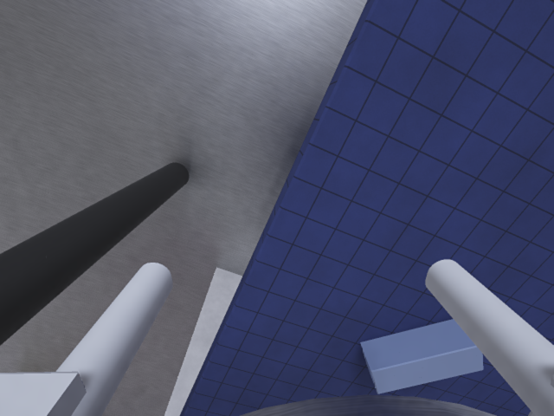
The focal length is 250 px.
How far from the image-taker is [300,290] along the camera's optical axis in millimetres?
233

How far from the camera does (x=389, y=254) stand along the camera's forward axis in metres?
0.220

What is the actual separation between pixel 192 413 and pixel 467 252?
1.143 feet

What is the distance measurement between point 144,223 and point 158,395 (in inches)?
40.49

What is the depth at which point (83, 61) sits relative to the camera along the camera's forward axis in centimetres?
76.2

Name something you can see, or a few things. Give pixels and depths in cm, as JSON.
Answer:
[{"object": "block", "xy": [421, 356], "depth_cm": 22.7}]

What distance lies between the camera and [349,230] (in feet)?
0.690

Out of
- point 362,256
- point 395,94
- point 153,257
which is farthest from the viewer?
point 153,257

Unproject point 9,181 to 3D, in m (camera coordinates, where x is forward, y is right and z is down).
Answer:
(0.895, -0.960, -0.095)

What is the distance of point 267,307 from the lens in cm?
24.0

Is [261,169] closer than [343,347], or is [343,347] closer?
[343,347]

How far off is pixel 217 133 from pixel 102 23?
0.435 m

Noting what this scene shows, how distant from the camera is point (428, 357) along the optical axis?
0.224 m

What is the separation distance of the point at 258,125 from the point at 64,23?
2.046ft

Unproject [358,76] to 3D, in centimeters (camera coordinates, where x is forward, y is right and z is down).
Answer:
(16.8, 5.5, -8.8)

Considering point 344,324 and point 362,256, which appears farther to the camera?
point 344,324

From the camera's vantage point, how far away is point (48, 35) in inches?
28.94

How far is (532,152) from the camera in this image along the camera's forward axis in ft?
0.619
